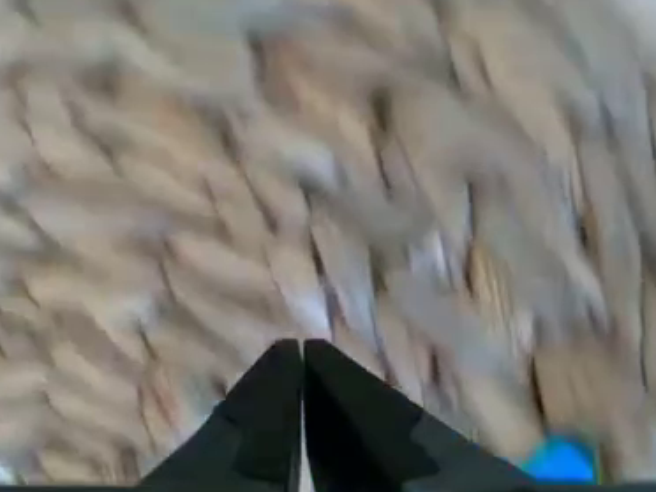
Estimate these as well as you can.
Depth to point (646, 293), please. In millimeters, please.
130
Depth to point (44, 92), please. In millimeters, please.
136
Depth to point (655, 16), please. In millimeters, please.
128
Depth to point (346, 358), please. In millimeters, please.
93
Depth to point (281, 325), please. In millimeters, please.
133
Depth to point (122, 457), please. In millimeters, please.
137
